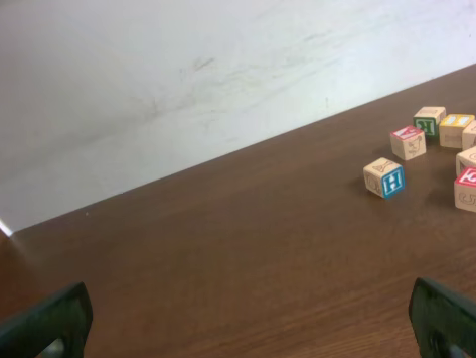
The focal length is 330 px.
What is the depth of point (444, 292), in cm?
8.2
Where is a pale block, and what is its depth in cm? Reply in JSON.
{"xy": [407, 139], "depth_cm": 39.9}
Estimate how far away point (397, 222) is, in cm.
33.3
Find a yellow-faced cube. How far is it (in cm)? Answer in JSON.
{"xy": [454, 124], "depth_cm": 38.8}
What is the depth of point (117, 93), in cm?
56.5
